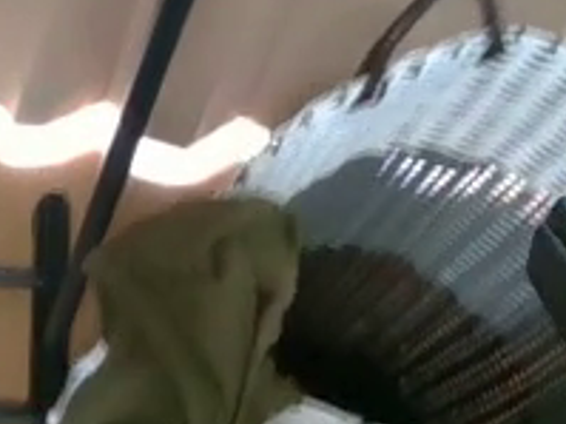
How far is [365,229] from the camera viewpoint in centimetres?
94.2

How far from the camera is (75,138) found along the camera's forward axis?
1023mm

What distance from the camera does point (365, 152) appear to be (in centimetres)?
80.9

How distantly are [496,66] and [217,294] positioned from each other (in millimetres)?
375

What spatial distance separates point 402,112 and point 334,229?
17.8 cm

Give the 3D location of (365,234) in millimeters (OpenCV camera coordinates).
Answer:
(78, 24, 952)

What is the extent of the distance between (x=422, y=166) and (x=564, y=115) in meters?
0.128

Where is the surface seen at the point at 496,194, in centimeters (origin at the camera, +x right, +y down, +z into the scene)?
(19.4, -1.4, 90.8)

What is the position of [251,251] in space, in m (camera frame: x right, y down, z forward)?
(-0.020, 0.023, 0.531)

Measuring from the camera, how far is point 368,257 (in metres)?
0.973

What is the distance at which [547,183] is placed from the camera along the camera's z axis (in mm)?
886

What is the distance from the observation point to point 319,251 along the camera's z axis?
0.952 meters

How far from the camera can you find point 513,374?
93.8 cm

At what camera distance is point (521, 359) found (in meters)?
0.930

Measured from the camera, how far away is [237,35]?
1056 millimetres

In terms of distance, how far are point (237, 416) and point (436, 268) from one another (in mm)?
496
